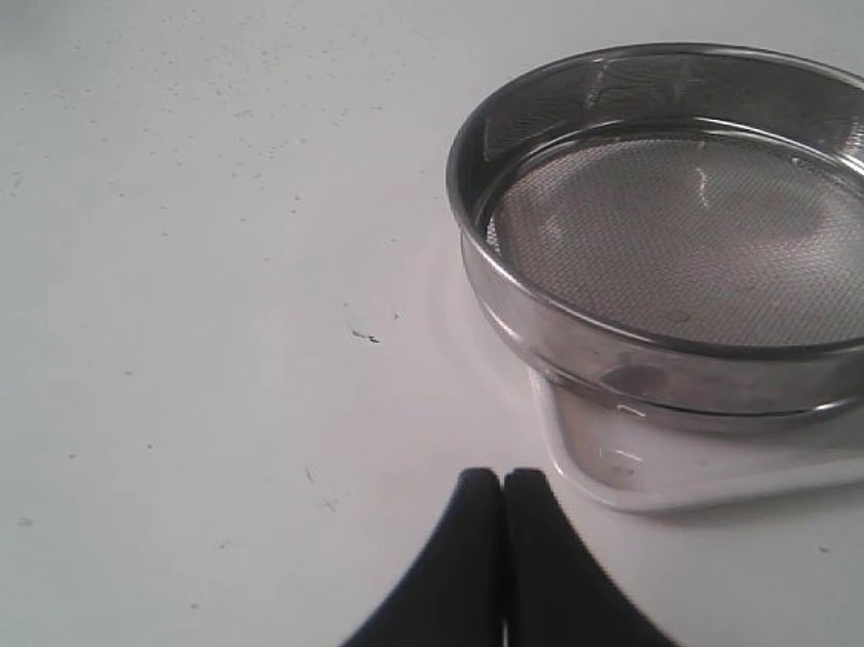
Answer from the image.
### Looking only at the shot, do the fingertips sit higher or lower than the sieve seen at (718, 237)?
In the shot, the fingertips appear lower than the sieve seen at (718, 237).

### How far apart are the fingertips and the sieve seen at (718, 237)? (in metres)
0.257 metres in a straight line.

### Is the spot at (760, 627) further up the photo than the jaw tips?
No.

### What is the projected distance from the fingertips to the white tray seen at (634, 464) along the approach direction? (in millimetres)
The white tray seen at (634, 464): 134 millimetres.

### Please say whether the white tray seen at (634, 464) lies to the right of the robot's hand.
Yes.

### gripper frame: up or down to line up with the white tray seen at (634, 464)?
It's down.

